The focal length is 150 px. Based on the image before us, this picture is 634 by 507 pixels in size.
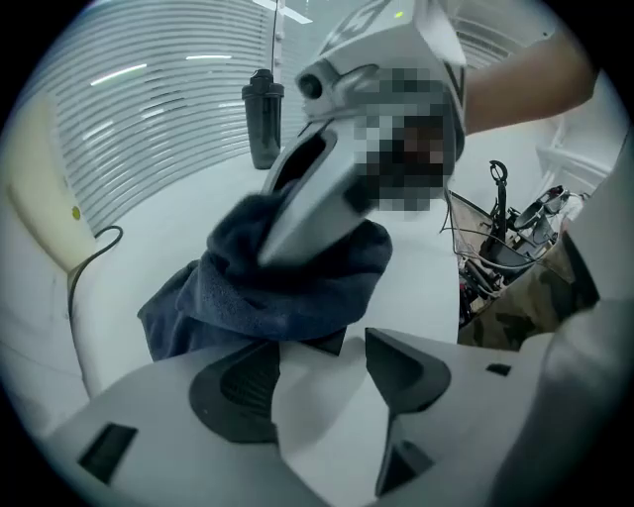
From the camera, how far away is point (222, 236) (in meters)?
0.090

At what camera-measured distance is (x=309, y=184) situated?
0.285ft

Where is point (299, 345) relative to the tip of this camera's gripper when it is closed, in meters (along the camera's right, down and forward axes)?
(-0.022, 0.017, -0.004)

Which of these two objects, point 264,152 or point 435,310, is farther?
point 264,152

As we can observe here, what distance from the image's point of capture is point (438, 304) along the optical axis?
133mm

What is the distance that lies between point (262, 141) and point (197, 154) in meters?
0.212

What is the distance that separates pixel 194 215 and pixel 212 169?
23.5cm

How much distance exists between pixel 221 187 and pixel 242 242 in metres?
0.260

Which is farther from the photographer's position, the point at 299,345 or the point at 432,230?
the point at 432,230

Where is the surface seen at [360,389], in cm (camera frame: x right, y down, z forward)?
(3.1, 10.0, 8.6)

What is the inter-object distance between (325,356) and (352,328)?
0.032m

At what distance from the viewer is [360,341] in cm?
11.0

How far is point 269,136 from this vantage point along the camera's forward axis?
10.64 inches

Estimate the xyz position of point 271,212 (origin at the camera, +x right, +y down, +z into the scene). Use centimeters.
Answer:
(-3.1, -2.9, 9.7)

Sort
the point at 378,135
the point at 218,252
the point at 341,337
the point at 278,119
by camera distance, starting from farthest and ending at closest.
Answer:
the point at 278,119
the point at 341,337
the point at 218,252
the point at 378,135

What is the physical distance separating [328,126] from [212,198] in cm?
24.7

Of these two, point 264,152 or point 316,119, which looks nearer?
point 316,119

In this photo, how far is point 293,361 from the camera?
97mm

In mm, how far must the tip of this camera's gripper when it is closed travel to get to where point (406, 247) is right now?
152

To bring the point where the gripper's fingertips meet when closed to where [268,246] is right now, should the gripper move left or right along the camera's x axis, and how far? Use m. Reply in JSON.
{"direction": "left", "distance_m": 0.040}

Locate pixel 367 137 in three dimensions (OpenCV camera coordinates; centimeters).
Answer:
(2.8, -6.7, 6.9)

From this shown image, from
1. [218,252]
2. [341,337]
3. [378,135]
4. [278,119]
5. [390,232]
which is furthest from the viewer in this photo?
[278,119]

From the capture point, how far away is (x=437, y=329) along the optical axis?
0.115 m

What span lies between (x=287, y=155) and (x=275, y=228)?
0.067m

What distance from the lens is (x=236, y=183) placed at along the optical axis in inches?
10.79

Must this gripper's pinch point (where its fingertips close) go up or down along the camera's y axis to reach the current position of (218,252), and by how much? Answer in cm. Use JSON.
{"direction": "up", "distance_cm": 5.5}

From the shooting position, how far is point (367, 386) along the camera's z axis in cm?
8.8
